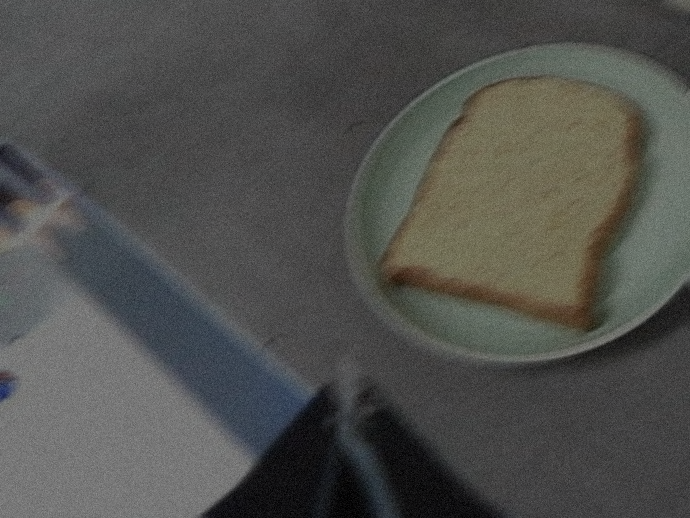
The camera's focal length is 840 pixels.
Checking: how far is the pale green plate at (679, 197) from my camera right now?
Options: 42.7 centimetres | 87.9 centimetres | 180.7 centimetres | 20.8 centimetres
42.7 centimetres
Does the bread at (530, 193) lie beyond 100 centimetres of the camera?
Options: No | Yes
No
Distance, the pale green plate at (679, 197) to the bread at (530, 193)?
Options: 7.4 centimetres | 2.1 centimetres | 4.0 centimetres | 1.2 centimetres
7.4 centimetres
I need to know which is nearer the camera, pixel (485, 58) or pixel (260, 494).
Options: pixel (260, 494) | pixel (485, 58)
pixel (260, 494)
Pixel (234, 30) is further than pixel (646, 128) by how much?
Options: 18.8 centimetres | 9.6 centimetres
18.8 centimetres
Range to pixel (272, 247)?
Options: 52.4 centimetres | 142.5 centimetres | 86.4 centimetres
52.4 centimetres
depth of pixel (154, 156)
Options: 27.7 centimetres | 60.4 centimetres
60.4 centimetres
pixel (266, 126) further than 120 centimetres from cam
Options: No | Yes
No
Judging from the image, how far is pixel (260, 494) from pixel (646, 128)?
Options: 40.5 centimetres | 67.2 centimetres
40.5 centimetres
